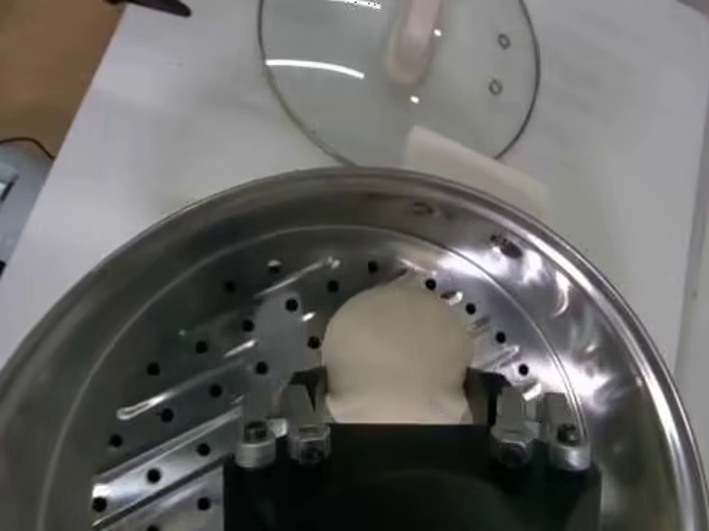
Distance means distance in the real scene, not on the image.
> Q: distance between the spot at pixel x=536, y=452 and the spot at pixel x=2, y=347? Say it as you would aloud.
Thirty-nine centimetres.
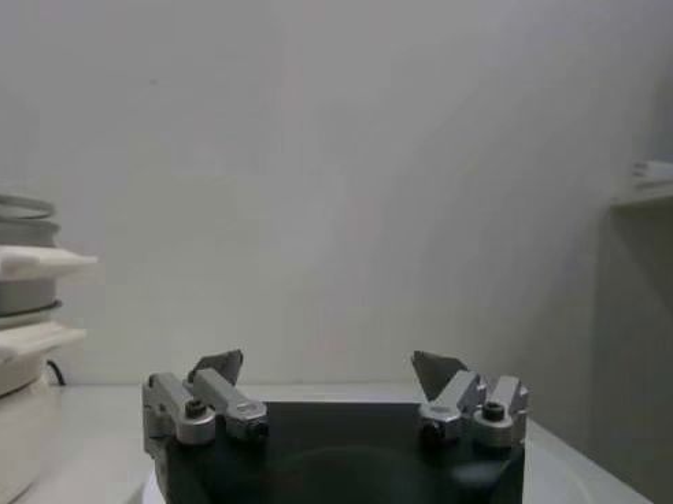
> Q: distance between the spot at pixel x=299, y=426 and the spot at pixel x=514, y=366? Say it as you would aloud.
Sixty-eight centimetres.
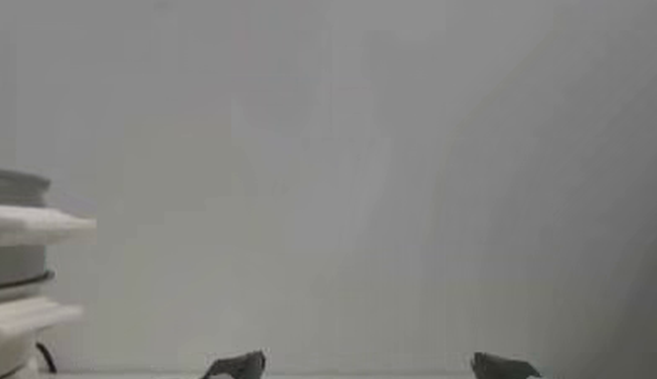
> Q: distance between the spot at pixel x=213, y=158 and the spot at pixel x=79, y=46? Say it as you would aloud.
Twenty-one centimetres.
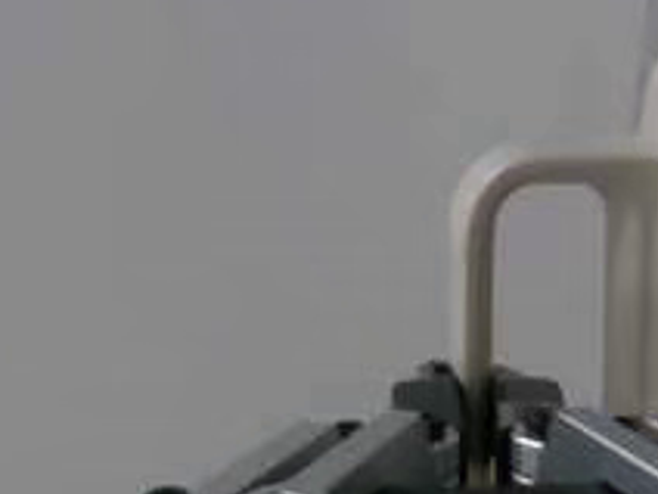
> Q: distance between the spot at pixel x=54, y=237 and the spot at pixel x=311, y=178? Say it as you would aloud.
Fourteen centimetres.
